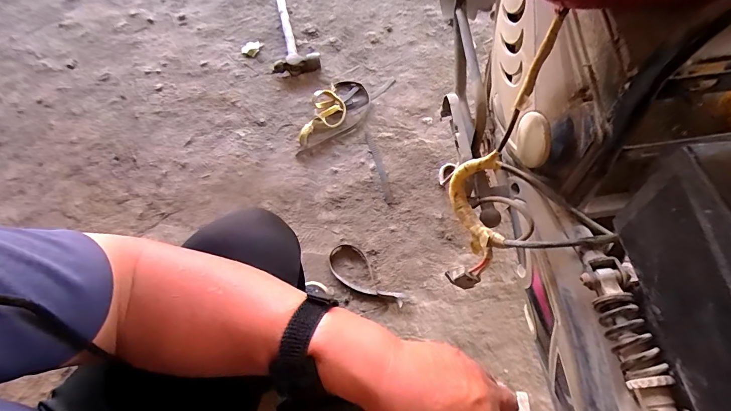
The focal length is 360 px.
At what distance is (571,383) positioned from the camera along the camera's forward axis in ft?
1.296

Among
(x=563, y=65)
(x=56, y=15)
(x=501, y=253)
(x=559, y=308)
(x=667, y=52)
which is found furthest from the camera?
(x=56, y=15)

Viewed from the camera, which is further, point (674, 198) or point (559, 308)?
point (559, 308)

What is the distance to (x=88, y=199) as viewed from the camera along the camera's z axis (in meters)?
0.894

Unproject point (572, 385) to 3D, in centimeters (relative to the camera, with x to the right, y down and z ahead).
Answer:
(22.8, 19.8, 39.4)

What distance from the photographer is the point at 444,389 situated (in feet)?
0.866

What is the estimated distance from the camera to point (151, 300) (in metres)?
0.258

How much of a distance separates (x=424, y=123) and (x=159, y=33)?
842 millimetres

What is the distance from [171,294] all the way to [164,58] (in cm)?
98.7

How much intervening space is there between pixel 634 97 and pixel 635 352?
0.705 feet

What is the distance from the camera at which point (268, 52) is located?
1.004m

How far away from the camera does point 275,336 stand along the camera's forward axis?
26.3 centimetres

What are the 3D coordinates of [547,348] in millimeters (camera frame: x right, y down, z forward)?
(219, 171, 429)

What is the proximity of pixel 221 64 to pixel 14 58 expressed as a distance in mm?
613

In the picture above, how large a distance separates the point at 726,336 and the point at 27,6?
1655 mm

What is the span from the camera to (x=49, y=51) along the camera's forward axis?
3.387 ft

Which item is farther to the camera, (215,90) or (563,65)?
(215,90)

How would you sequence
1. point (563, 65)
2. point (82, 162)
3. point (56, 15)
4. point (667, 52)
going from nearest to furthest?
point (667, 52), point (563, 65), point (82, 162), point (56, 15)

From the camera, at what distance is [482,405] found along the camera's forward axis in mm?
264

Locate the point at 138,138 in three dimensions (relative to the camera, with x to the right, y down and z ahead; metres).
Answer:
(-0.586, -0.174, 0.923)

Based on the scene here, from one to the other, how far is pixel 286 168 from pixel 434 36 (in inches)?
21.15

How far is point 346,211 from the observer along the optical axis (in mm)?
836

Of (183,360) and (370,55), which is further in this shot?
(370,55)
